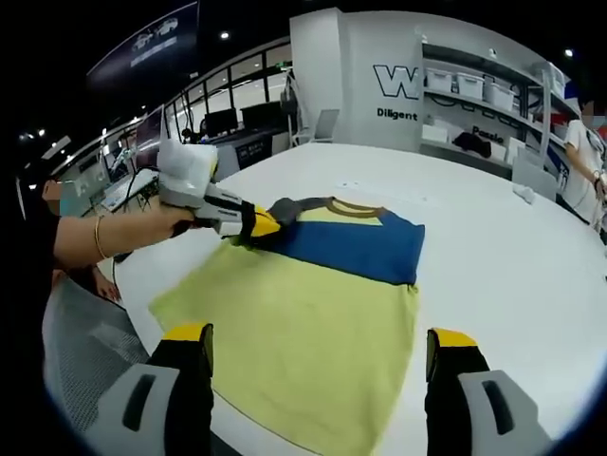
(1) Find the real distance, not the image one, between the surface at [232, 136] and the surface at [409, 212]. [inches] Digits only.
Solution: 96.3
(2) the surface at [378, 120] further from lens than the surface at [409, 212]
Solution: Yes
(3) Estimate the distance between the camera and the surface at [203, 162]. [inches] Digits only.
Solution: 8.0
(4) Judging from the image, how far is the surface at [203, 162] from the surface at [189, 201]? [inches] Digits only.
Solution: 2.0
